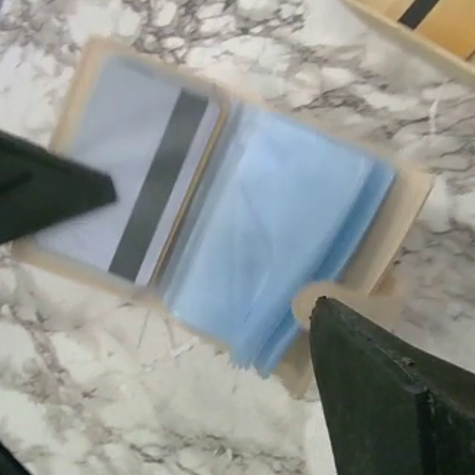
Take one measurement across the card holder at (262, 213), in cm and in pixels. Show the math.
True size ≈ 9.4 cm
Opposite edges: (184, 323), (271, 109)
Size in pixels = √((271 - 184)² + (323 - 109)²) = 231 px
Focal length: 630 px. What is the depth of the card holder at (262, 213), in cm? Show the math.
Depth = focal length · true size / size in pixels = 630 · 9.4 / 231 = 25.6 cm
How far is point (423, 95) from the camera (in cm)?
32.3
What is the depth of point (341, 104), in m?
0.36
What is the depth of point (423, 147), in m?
0.32
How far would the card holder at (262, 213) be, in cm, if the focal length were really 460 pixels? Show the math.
Depth = focal length · true size / size in pixels = 460 · 9.4 / 231 = 18.7 cm
